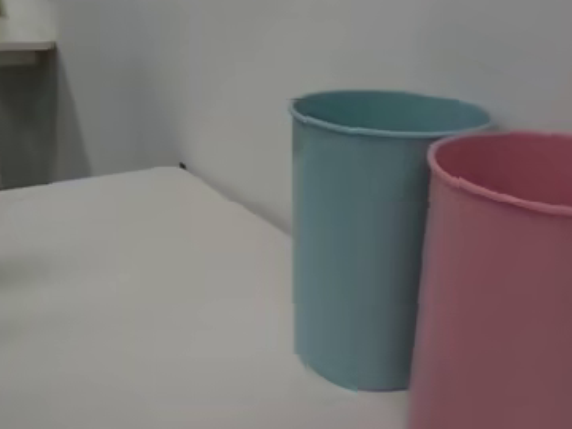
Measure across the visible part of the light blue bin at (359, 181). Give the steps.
Actual span: about 26.5 cm
Edges: (390, 92), (390, 390)
Span in pixels = 390 - 92 = 298 px
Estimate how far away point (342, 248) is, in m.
0.478
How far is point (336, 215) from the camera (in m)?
0.468
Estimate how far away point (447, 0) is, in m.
0.528
